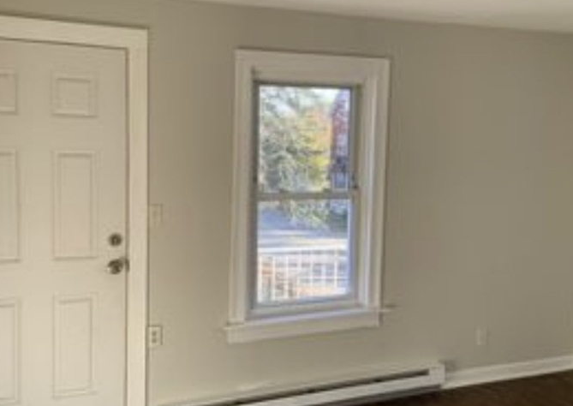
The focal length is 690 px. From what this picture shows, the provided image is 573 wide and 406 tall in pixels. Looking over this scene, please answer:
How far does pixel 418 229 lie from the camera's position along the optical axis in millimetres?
3995

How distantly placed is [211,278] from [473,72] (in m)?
1.94

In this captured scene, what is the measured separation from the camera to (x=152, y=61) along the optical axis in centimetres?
330

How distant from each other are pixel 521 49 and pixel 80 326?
296 centimetres

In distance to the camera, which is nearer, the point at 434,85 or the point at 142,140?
the point at 142,140

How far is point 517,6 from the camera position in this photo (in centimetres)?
338

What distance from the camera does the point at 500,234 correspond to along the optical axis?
423 cm

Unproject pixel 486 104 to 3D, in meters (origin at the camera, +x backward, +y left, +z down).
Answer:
(-4.07, -1.19, -0.59)

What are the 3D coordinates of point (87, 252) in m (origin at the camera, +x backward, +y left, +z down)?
(-3.29, 0.94, 0.23)

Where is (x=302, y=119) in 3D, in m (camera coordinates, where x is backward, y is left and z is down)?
(-3.77, -0.09, -0.46)

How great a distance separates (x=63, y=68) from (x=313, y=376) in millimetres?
2073

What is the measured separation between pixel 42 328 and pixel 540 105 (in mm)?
3120

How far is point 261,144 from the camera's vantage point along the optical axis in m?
3.69

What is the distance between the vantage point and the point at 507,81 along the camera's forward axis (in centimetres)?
411

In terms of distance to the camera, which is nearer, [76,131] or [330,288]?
[76,131]

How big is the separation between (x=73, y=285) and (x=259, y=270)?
1.00 m

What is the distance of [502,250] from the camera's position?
425 centimetres

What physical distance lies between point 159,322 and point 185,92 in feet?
3.76

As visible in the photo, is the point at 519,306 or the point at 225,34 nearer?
the point at 225,34

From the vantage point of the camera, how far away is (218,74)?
3.43 metres

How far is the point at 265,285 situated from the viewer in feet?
12.5
